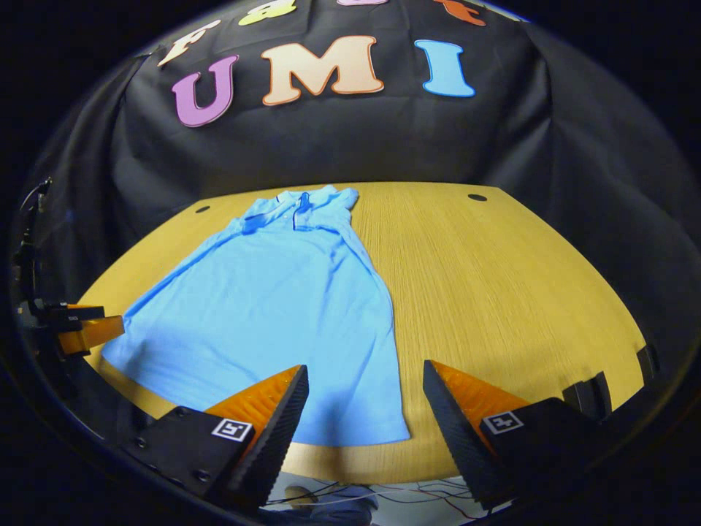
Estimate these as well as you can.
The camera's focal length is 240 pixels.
Find the distance between the surface at x=179, y=301 and the camera.
Options: 446mm | 281mm
281mm
How big is the depth gap between the surface at x=302, y=273 and the surface at x=309, y=315?
Options: 130mm | 62mm
62mm
I'd like the distance from the camera to the surface at x=179, y=300.
Options: 282mm | 504mm | 1608mm | 900mm
282mm
The surface at x=309, y=315 is how far from the surface at x=302, y=273?
Options: 82mm | 121mm | 180mm | 268mm
82mm
Is the surface at x=357, y=199 or the surface at x=319, y=294 the nearer one?
Options: the surface at x=357, y=199 | the surface at x=319, y=294
the surface at x=319, y=294
